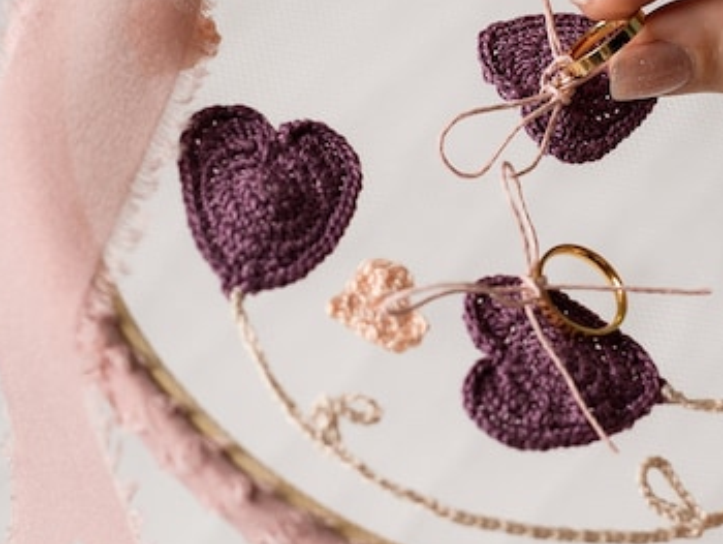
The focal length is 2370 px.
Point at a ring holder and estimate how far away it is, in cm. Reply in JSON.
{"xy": [405, 226], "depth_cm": 54.2}
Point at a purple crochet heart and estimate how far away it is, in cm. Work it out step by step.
Location: (538, 383)
Edge pixels: (478, 348), (655, 402)
Apparent size = √((655 - 478)² + (402 - 348)²) = 185 px
Real size ≈ 4.0 cm
Distance from the camera = focal length · real size / apparent size = 2370 · 4.0 / 185 = 51.2 cm
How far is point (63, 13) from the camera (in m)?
0.495
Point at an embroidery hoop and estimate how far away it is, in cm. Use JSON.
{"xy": [153, 32], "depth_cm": 49.9}
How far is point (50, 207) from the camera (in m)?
0.481
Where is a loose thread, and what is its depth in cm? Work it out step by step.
Location: (521, 294)
Edge pixels: (393, 290), (703, 294)
Apparent size = √((703 - 393)² + (294 - 290)²) = 310 px
Real size ≈ 6.8 cm
Distance from the camera = focal length · real size / apparent size = 2370 · 6.8 / 310 = 52.0 cm
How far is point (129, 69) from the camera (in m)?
0.494
